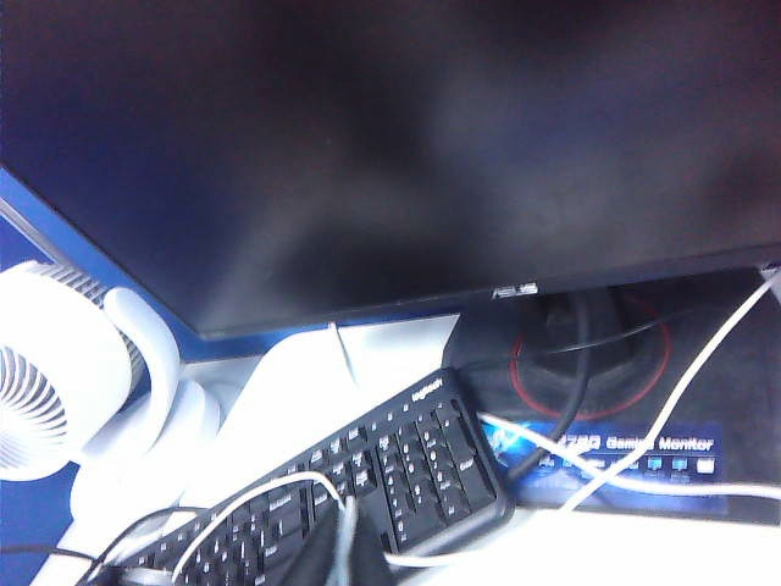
[INFO] fingers to the keyboard at (x=367, y=477) forward along the approach axis (cm): 22.6
